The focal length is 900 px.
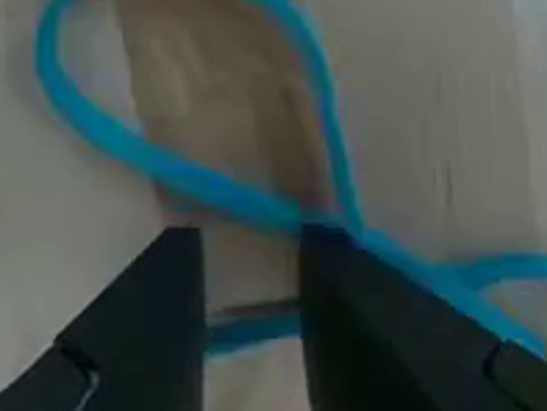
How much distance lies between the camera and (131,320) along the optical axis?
79 mm

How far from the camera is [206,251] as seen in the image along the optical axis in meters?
0.111

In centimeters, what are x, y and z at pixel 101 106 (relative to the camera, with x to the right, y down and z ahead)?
(-2.1, -1.2, 10.6)

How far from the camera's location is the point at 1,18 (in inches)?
4.03

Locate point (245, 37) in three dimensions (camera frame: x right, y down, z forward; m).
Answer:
(-0.003, -0.019, 0.103)

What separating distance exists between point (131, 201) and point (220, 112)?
0.016 m

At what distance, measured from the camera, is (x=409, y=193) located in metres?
0.109

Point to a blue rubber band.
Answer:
(131, 45)

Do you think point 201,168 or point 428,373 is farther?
point 201,168

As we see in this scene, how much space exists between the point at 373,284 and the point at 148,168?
31 mm

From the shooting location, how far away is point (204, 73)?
0.104 meters

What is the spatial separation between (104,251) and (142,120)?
0.059 feet

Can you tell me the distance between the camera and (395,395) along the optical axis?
0.080 m

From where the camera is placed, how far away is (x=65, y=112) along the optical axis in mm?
104

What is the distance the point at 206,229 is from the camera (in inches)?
4.34

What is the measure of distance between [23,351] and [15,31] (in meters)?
0.042
